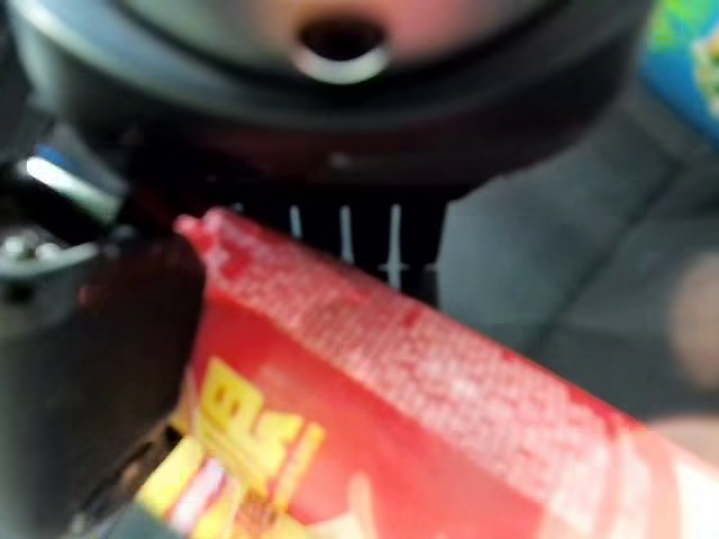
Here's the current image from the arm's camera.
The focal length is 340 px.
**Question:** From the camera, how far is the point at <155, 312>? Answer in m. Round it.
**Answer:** Approximately 0.07 metres.

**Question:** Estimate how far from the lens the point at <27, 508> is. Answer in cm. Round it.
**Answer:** Approximately 6 centimetres.

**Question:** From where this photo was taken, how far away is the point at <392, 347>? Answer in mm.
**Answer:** Approximately 77 millimetres.

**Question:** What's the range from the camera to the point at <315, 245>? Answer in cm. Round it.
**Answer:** Approximately 11 centimetres.

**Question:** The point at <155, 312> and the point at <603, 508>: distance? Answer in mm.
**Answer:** Approximately 94 millimetres.

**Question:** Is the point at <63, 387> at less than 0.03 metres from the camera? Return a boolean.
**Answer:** False

